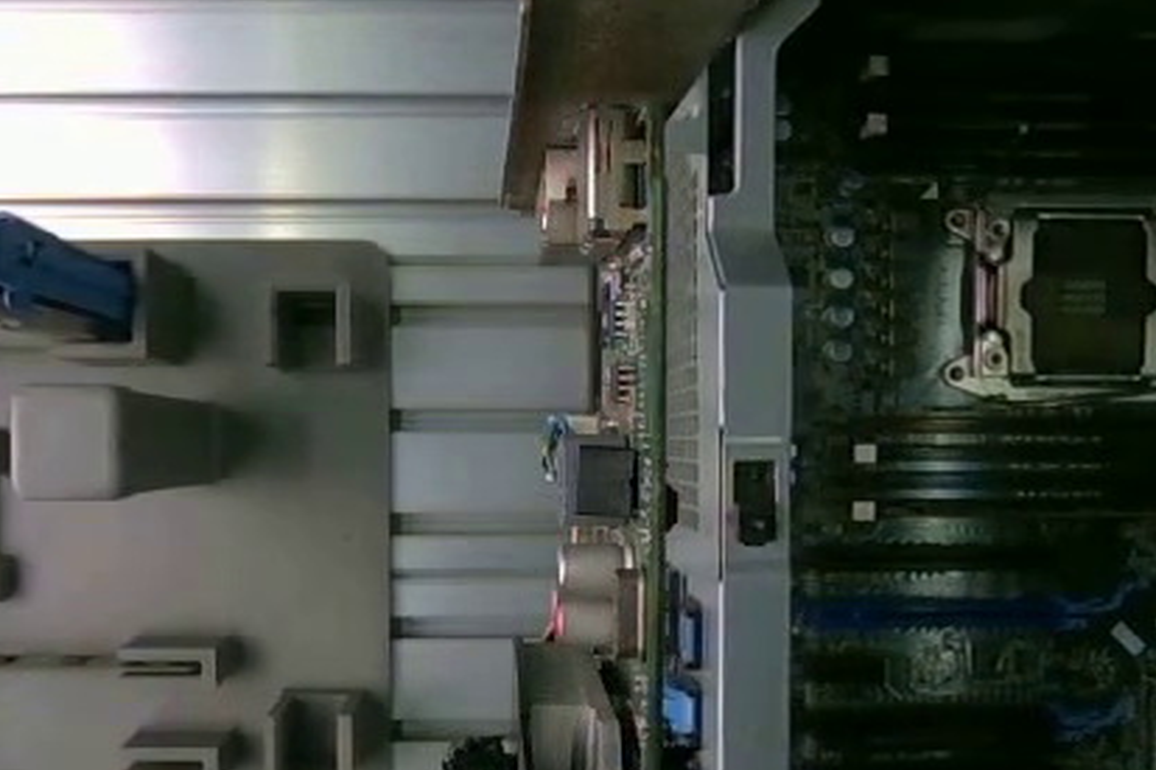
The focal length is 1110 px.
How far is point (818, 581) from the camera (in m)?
0.400
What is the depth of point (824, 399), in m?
0.399
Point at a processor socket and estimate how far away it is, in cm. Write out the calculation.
Location: (1087, 281)
Edge pixels: (1080, 197), (1080, 399)
Size in the image = 399 − 197 = 202 px
True size ≈ 7.3 cm
Distance = focal length × true size / size in the image = 1110 × 7.3 / 202 = 40.1 cm
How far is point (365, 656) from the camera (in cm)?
41.6
